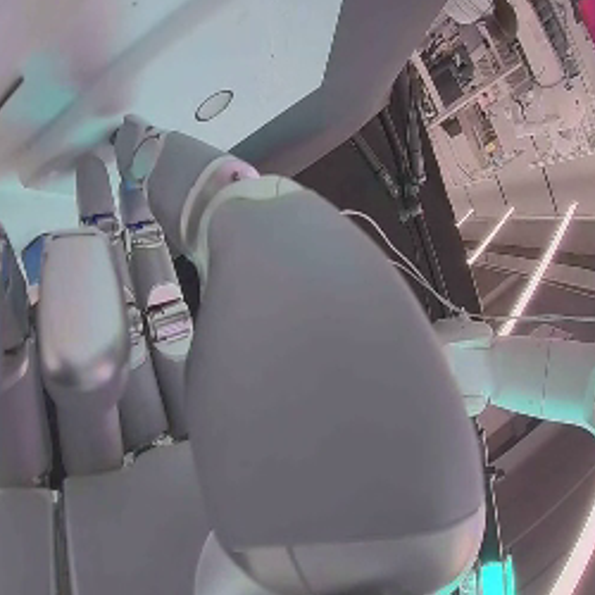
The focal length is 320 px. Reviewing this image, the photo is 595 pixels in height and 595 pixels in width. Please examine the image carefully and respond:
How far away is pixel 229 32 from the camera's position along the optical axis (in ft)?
0.349

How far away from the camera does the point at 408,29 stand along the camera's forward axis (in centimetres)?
24.8

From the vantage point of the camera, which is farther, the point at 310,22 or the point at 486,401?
the point at 486,401

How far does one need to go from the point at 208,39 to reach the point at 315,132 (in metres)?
0.317

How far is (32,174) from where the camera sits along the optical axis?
0.093 m

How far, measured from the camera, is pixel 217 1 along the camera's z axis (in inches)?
3.40

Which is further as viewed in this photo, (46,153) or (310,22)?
(310,22)

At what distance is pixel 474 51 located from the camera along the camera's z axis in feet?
8.555

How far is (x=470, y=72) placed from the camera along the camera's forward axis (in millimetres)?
2742

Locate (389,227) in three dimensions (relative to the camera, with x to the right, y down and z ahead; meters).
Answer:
(0.209, -0.122, 0.712)

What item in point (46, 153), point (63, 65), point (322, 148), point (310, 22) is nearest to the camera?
point (63, 65)

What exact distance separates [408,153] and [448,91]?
2.967 metres

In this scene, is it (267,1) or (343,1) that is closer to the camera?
(267,1)

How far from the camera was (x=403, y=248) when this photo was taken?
0.721 meters

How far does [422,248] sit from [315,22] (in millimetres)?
634

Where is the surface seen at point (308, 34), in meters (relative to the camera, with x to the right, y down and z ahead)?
(0.010, -0.113, 0.151)

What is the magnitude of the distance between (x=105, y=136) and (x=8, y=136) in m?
0.044

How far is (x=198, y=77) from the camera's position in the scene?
119mm

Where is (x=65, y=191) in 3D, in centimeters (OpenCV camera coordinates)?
(-11.0, -3.9, 12.2)

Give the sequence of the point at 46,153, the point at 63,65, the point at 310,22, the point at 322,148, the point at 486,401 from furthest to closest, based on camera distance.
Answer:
the point at 322,148
the point at 486,401
the point at 310,22
the point at 46,153
the point at 63,65

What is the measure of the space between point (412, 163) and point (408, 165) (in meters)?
0.021

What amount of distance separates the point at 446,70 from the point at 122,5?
143.68 inches

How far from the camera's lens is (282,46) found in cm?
14.4
